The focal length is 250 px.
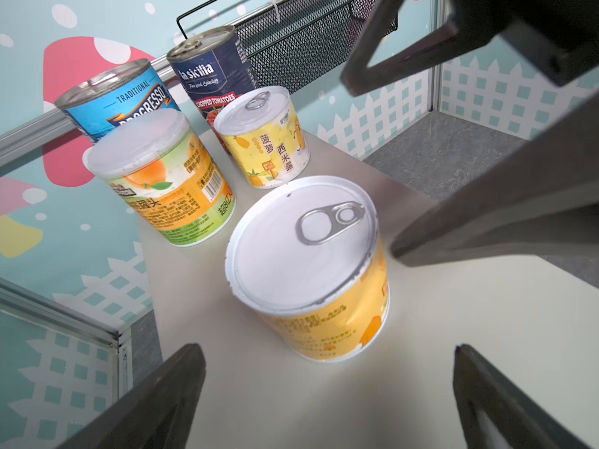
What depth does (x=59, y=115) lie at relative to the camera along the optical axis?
1.455 feet

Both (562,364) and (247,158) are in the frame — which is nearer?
(562,364)

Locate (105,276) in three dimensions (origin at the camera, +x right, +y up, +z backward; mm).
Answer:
(-453, -114, -649)

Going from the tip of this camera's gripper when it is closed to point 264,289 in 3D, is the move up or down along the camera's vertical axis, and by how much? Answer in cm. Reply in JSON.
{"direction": "up", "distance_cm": 2.2}

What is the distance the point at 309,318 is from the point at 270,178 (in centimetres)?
17.0

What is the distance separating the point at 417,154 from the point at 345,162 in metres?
0.603

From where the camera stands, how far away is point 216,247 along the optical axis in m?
0.230

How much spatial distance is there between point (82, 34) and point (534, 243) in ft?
2.058

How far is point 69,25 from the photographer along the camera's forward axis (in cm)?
42.4

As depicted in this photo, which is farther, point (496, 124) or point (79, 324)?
point (496, 124)

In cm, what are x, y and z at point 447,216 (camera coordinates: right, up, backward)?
(4.1, 0.2, -6.5)

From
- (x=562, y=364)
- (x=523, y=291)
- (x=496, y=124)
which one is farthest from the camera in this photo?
(x=496, y=124)

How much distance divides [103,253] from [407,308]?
69.4cm

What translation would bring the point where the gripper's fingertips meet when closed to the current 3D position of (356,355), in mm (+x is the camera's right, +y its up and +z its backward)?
(22, -19, -41)

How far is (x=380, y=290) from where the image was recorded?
12.1 cm

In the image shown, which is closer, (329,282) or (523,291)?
(329,282)

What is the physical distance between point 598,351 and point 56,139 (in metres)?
0.705

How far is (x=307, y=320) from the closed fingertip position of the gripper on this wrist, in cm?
1.5

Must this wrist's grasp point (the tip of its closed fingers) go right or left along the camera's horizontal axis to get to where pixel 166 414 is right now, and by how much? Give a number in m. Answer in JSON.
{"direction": "left", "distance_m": 0.050}

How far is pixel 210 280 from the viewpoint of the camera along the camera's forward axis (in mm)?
208

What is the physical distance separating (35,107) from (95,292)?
39.0 cm

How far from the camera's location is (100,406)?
0.611m

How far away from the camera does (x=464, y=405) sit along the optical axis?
83 millimetres

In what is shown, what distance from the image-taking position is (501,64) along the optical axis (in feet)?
2.020

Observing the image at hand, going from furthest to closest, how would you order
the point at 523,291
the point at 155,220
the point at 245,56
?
the point at 245,56
the point at 155,220
the point at 523,291

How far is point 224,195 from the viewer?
0.794 ft

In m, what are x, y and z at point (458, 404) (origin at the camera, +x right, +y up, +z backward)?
(0.058, -0.061, -0.087)
